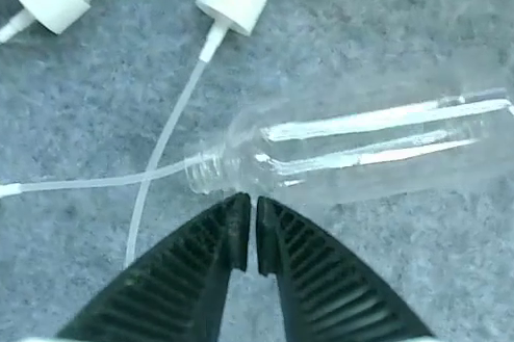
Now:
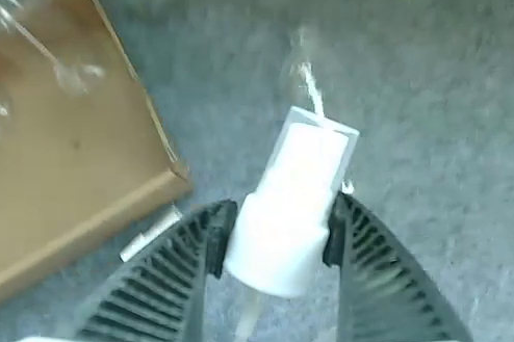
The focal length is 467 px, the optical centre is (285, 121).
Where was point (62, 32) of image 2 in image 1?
out of view
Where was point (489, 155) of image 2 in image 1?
out of view
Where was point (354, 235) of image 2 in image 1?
on the gripper
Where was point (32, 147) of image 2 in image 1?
out of view
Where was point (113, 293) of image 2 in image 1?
on the gripper
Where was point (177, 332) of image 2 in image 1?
on the gripper
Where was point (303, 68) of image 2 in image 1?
out of view
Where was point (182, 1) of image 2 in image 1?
out of view
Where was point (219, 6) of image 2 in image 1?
out of view
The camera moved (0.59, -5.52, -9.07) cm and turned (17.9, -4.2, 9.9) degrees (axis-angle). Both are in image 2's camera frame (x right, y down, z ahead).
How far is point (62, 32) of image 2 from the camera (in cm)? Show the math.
Same point in image 1: out of view, so can't triangulate
Estimated depth ~ 31.9 cm
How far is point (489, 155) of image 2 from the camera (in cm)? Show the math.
Same point in image 1: out of view, so can't triangulate
Estimated depth ~ 28.0 cm
